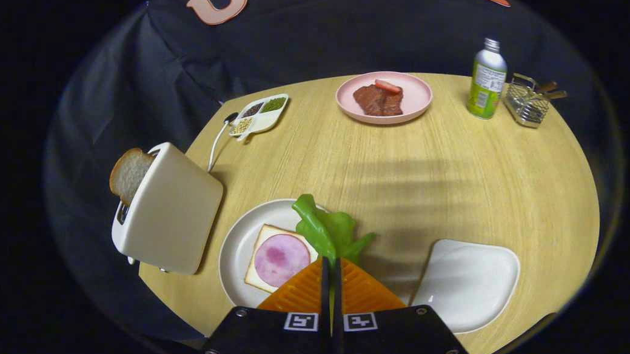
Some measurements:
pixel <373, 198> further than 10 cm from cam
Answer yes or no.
Yes.
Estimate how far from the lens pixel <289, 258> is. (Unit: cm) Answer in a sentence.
Looking through the camera, pixel <289, 258> is about 23 cm away.
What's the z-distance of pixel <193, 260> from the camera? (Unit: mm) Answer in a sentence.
The depth of pixel <193, 260> is 273 mm.
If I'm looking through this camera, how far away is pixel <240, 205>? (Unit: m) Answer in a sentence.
Pixel <240, 205> lies at roughly 0.34 m from the camera.
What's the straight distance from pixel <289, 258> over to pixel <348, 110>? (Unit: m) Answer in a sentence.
The Euclidean distance from pixel <289, 258> to pixel <348, 110> measures 0.31 m.
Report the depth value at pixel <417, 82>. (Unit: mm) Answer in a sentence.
The distance from the camera to pixel <417, 82> is 358 mm.
